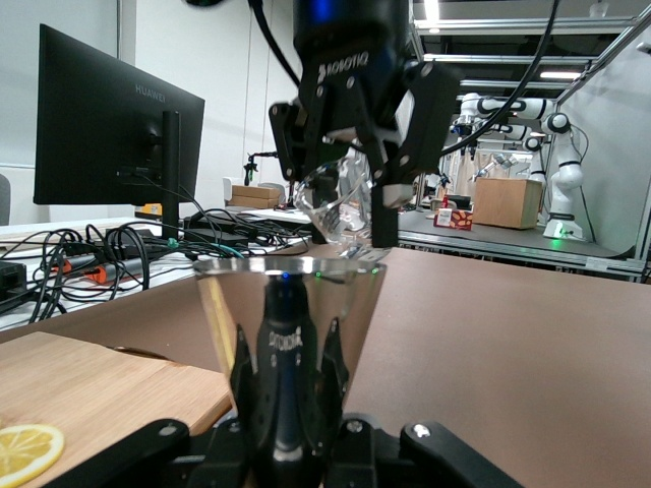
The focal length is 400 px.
Is it the point at (479, 450) or the point at (218, 470) that's farther from the camera? Format: JSON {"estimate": "point at (479, 450)"}
Is it the point at (476, 431) or the point at (471, 309) that's farther from the camera? Format: JSON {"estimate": "point at (471, 309)"}
Is it the point at (236, 183) or the point at (501, 380) that's farther from the camera? Format: JSON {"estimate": "point at (236, 183)"}
Tell me the distance between the point at (479, 450) and the point at (236, 183). (in centimetres) Format: JSON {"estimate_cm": 262.5}
